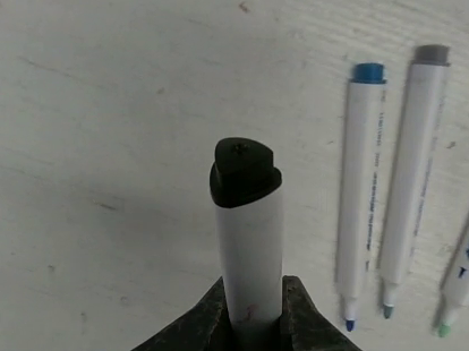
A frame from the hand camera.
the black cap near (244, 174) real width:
0.5 inches
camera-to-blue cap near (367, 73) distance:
6.2 inches
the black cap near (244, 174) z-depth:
3.3 inches
